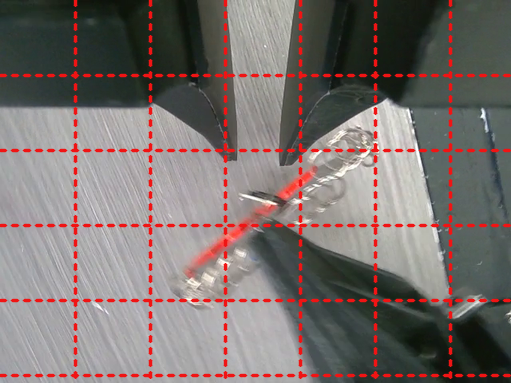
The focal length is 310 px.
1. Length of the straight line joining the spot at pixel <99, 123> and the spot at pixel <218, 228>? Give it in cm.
16
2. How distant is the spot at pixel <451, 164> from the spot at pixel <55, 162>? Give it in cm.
39
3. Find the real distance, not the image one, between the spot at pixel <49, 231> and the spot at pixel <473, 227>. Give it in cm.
44
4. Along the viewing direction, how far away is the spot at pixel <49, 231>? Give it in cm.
35
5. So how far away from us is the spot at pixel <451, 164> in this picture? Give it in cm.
28
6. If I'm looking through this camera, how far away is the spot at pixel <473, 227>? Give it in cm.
29
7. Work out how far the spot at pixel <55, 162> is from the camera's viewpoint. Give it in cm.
33
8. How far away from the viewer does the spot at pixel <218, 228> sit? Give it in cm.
32
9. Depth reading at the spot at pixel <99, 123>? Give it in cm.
31
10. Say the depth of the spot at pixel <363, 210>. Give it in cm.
30
